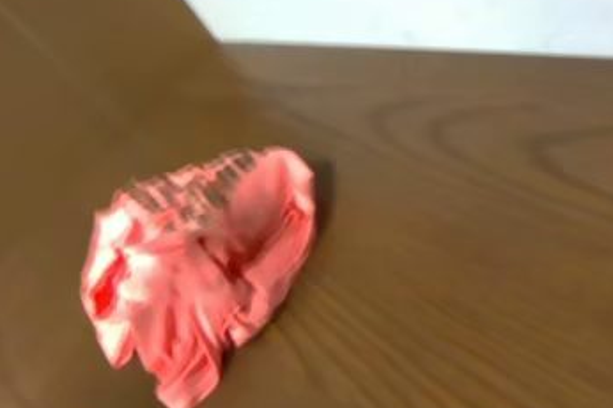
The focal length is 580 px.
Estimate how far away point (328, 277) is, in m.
0.474
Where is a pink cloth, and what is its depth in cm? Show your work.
Location: (202, 236)
Opposite edges: (109, 360), (276, 148)
Size in the image = √((276 − 109)² + (360 − 148)²) = 270 px
Actual size ≈ 25.3 cm
Depth = focal length × actual size ÷ size in the image = 580 × 25.3 ÷ 270 = 54.3 cm
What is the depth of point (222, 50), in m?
0.937
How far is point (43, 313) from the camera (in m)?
0.685
